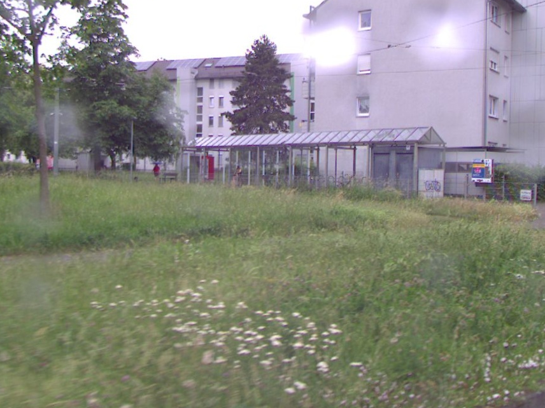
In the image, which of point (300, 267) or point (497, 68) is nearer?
point (300, 267)

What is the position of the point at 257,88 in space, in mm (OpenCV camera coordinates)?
(-1808, -13066, 73212)

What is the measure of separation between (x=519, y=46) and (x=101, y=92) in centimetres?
2835

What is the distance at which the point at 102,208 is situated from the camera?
14788 mm

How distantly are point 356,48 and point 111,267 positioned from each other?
35.6 meters

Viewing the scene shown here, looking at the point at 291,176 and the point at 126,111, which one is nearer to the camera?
the point at 291,176

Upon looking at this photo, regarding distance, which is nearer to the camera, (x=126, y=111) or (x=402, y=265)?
(x=402, y=265)

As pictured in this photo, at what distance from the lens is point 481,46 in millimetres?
35540

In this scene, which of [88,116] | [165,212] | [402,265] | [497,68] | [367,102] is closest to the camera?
[402,265]

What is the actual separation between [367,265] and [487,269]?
125cm

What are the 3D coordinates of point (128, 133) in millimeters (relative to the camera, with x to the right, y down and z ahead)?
(-10367, -4888, 44998)

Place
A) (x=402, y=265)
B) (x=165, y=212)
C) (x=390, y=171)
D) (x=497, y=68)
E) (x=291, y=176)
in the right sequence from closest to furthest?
1. (x=402, y=265)
2. (x=165, y=212)
3. (x=390, y=171)
4. (x=291, y=176)
5. (x=497, y=68)

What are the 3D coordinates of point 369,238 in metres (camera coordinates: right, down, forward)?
(1.23, 0.42, 8.19)

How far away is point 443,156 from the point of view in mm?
30765

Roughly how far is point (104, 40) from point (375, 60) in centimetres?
2238

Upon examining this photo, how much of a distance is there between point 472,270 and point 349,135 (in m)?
27.5

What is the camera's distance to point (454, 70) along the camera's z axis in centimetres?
3639

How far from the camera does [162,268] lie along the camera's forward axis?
6.66m

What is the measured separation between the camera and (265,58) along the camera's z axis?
241 feet

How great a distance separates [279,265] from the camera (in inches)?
270

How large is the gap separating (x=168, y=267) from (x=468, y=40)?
3299cm

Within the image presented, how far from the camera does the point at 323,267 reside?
6.78 m

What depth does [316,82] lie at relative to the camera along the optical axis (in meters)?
41.5
